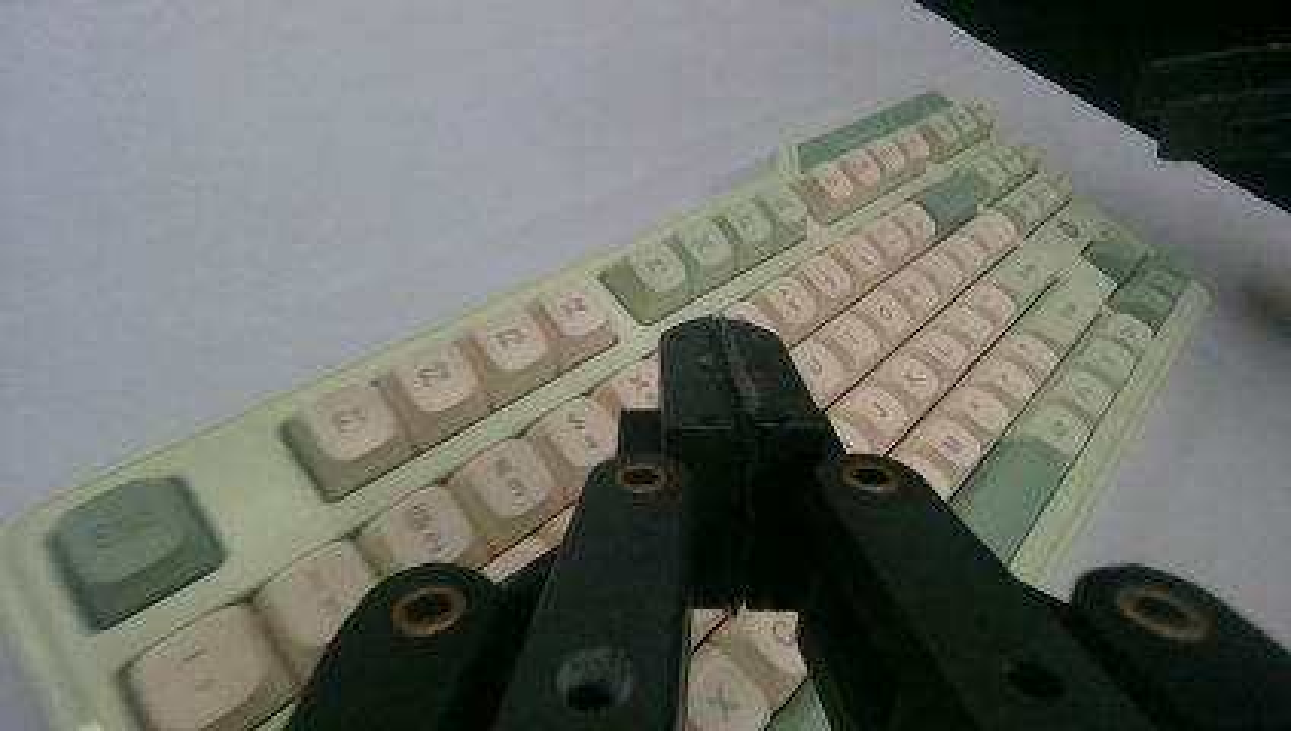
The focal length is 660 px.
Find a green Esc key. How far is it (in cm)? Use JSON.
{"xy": [135, 546], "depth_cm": 10.4}
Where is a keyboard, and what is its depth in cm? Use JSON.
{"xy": [978, 315], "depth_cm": 20.8}
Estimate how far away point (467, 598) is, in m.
0.06
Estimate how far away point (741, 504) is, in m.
0.08
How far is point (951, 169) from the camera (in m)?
0.27
